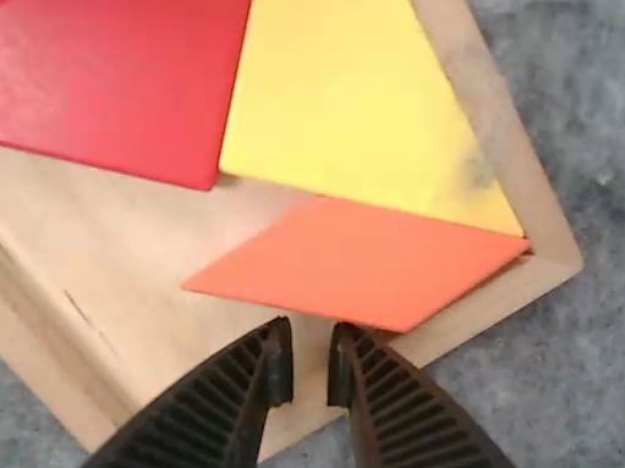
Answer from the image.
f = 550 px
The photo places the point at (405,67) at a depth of 11.6 centimetres.
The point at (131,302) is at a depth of 13.2 centimetres.
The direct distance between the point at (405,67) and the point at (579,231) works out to 6.2 centimetres.
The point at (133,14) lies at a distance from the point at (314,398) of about 9.5 centimetres.
